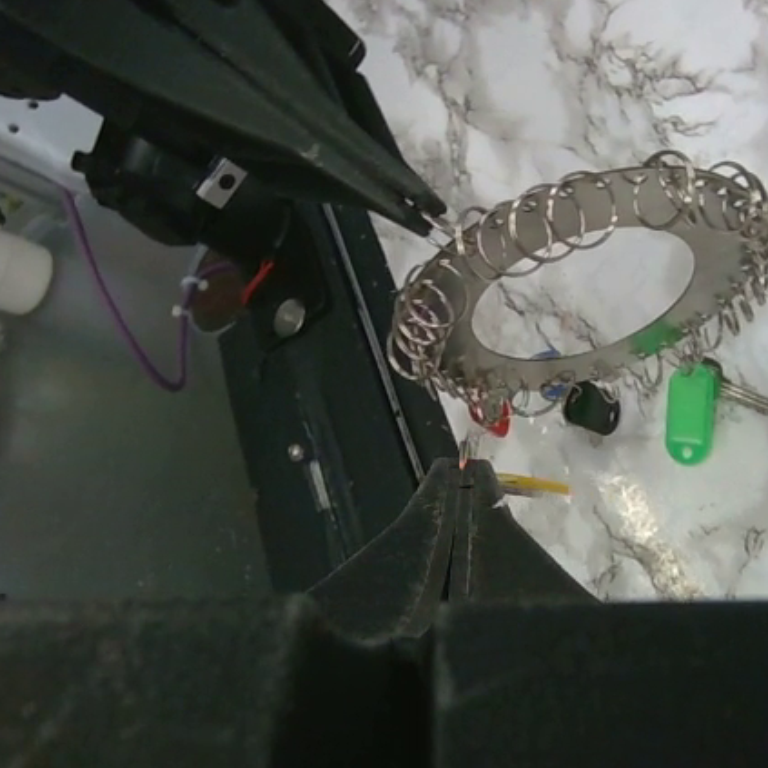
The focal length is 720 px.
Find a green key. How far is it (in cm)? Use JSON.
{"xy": [692, 394], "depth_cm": 33.7}
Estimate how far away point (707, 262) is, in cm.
25.2
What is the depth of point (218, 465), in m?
0.526
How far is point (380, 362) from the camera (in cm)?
47.4
